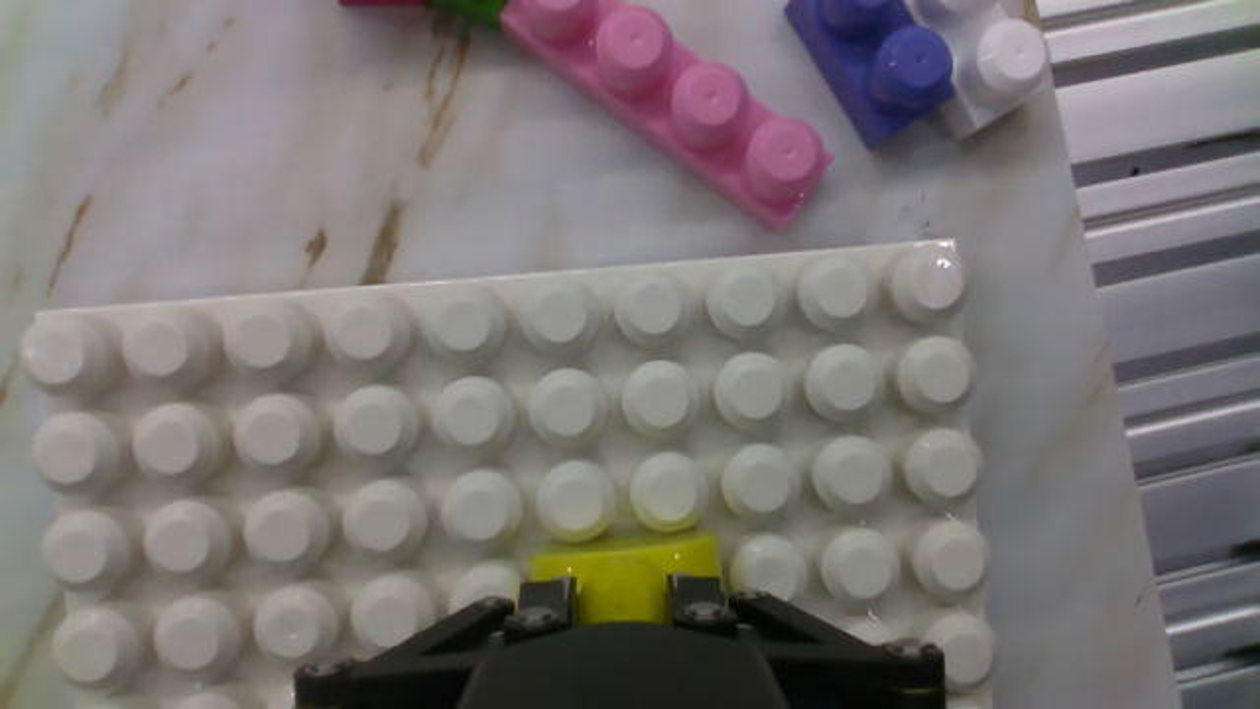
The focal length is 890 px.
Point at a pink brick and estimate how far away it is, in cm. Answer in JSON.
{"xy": [601, 40], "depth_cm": 30.0}
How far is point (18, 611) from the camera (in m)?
0.320
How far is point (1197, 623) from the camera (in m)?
0.355
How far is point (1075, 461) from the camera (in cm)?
34.9
